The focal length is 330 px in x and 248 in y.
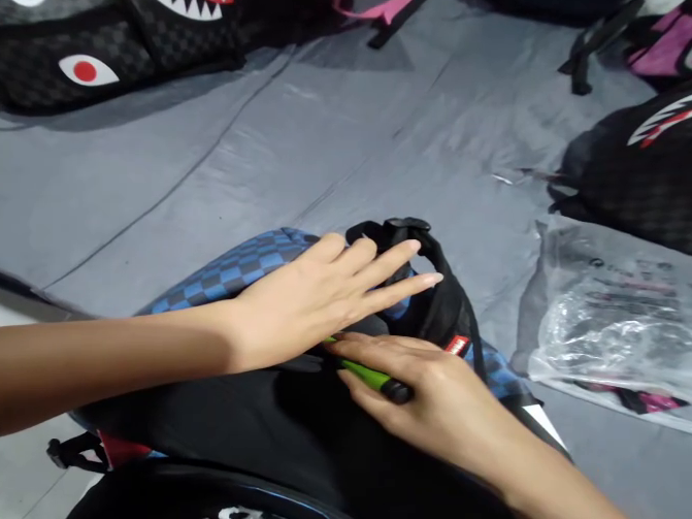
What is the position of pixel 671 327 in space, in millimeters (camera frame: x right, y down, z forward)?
(361, 112, 487)

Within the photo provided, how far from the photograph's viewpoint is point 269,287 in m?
0.201

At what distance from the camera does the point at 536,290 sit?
1.778 feet

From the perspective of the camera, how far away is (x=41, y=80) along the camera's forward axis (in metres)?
0.423

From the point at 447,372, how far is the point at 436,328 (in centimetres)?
9.5

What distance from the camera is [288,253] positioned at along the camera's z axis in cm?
23.4

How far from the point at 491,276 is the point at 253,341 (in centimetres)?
43.9

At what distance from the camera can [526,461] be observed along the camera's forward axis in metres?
0.188

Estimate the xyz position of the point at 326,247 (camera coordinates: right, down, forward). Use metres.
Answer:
(-0.015, -0.010, 0.233)

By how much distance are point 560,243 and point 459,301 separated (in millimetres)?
344

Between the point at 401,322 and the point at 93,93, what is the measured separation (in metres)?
0.638

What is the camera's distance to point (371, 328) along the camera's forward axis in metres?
0.318

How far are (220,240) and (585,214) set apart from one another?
55.1 centimetres

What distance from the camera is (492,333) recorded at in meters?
0.477

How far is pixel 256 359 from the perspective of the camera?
0.575 feet

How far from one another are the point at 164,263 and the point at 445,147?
0.543 metres

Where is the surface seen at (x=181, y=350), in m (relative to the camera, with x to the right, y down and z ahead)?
(-0.085, 0.063, 0.150)

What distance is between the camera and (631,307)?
49.8 centimetres
